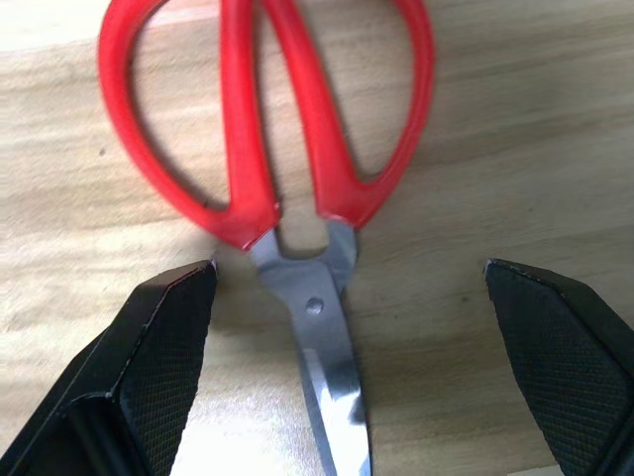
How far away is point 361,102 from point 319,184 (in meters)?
0.027

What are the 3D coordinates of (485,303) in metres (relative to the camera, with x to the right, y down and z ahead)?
(0.045, 0.017, 0.104)

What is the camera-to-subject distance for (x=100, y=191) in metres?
0.108

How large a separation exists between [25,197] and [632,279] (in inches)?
6.63

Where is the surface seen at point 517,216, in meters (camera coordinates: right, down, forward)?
(0.055, -0.007, 0.106)

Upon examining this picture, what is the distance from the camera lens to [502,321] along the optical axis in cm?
9.2

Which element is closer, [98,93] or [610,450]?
[610,450]

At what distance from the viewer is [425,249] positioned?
10.5 cm

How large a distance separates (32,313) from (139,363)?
0.066m

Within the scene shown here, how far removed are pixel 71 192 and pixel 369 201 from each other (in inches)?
3.25

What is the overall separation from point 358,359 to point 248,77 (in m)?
0.079

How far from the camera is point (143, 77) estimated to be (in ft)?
0.355

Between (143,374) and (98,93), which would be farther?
(98,93)

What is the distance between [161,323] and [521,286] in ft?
0.245

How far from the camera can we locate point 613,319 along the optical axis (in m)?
0.067

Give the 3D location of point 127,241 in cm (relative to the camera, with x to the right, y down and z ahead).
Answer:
(-5.2, 0.0, 10.8)

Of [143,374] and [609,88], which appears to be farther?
[609,88]

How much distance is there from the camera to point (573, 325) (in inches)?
2.72

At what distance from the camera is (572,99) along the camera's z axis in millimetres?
107

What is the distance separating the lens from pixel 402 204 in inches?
4.16

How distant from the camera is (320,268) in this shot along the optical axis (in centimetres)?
10.4
